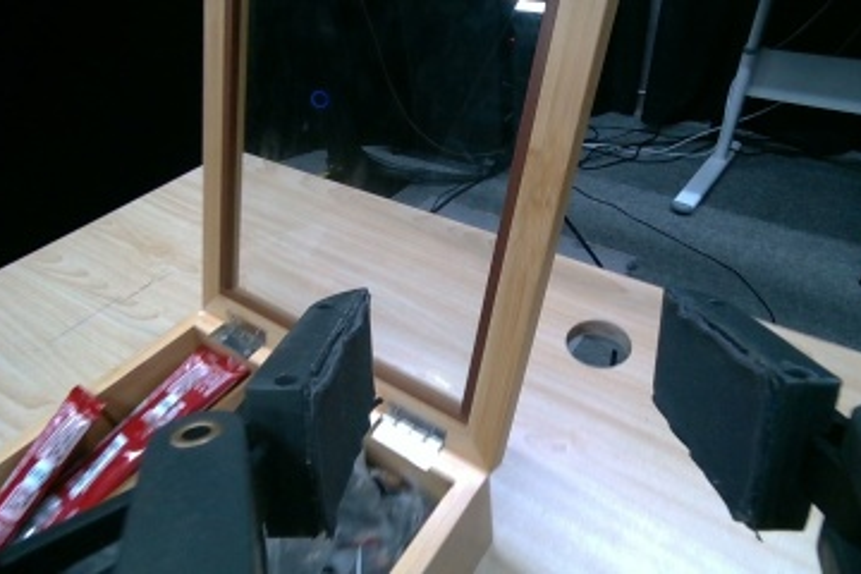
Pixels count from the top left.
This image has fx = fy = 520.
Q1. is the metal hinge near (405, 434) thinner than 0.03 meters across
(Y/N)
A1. Y

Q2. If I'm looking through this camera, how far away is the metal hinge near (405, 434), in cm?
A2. 27 centimeters

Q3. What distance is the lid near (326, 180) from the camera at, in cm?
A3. 28 centimeters

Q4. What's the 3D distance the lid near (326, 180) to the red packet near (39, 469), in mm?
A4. 208 millimeters

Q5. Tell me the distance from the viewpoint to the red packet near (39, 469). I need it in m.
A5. 0.26 meters

